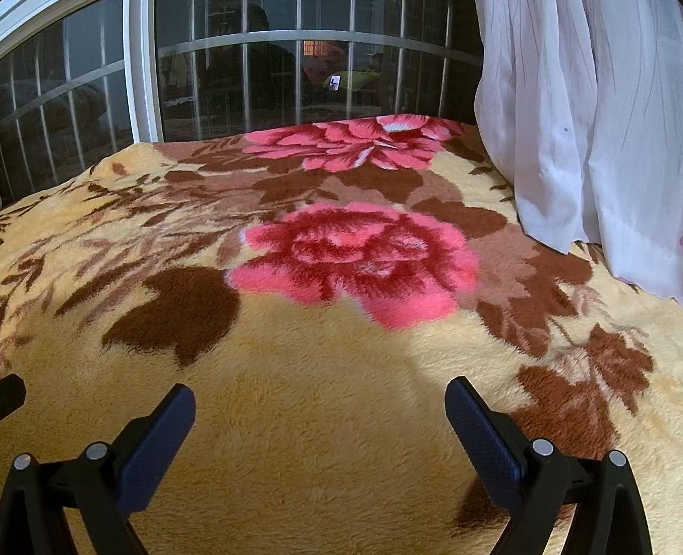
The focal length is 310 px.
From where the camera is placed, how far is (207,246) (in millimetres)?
249

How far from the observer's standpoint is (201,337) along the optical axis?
180 millimetres

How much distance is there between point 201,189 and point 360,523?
37.8 cm

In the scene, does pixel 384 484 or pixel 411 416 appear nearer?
pixel 384 484

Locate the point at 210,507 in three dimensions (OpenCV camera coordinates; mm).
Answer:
(-54, 96, 94)

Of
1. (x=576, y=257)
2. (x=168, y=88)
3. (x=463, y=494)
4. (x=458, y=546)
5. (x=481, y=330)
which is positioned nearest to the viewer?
(x=458, y=546)

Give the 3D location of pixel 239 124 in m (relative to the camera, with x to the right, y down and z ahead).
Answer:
(-0.216, -0.339, 0.596)

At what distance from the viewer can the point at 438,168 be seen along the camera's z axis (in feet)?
1.380

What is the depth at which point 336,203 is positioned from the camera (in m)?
0.323

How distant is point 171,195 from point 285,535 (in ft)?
1.225

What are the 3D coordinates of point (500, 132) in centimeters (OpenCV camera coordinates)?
(22.0, -20.0, 35.1)

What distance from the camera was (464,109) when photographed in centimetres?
64.4

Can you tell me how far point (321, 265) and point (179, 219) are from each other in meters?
0.171

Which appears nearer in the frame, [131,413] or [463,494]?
[463,494]

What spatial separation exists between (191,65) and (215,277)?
0.566 meters

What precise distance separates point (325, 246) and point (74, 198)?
0.423 meters

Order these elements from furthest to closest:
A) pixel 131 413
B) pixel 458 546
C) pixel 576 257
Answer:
pixel 576 257 → pixel 131 413 → pixel 458 546

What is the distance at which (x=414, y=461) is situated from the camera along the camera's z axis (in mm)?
118

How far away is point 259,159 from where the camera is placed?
424 millimetres

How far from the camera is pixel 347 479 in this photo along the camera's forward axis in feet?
0.367

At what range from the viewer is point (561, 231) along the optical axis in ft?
0.937

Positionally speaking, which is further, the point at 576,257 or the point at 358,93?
the point at 358,93

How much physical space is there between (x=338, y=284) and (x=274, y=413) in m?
0.107
